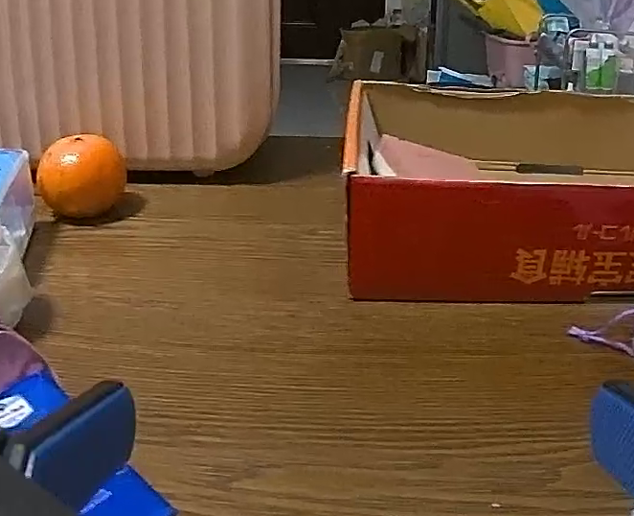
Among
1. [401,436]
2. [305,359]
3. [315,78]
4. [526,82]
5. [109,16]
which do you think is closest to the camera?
[401,436]

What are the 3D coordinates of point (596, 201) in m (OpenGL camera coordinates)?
(0.142, 0.028, -0.347)

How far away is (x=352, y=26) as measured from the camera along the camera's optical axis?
14.078 ft

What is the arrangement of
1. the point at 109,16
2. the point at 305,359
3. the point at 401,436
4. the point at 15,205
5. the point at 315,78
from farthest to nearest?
the point at 315,78
the point at 109,16
the point at 15,205
the point at 305,359
the point at 401,436

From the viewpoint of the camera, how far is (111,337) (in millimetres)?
352

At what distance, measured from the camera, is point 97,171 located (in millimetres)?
468

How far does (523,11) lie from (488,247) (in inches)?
93.52

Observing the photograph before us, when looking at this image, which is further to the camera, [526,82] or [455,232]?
[526,82]

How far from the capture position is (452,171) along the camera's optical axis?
45.4 centimetres

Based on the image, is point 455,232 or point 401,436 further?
point 455,232

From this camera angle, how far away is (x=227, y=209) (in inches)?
19.59

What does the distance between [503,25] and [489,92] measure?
7.169 ft

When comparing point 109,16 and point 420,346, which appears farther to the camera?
point 109,16

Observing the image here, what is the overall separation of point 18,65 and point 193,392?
33.0 centimetres

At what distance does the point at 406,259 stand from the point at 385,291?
0.073 feet

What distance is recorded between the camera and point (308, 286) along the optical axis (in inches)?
15.75

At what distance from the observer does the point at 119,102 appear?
0.514 m

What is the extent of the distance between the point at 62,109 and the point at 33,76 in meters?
0.035

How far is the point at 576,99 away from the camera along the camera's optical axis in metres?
0.545

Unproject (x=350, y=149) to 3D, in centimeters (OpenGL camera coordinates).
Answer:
(1.8, 5.9, -38.9)

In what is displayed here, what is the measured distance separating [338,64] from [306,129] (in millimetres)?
1098

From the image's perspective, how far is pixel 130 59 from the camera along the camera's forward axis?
50.0cm

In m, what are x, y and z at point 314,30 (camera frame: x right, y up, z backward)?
(-0.027, 1.542, -4.710)
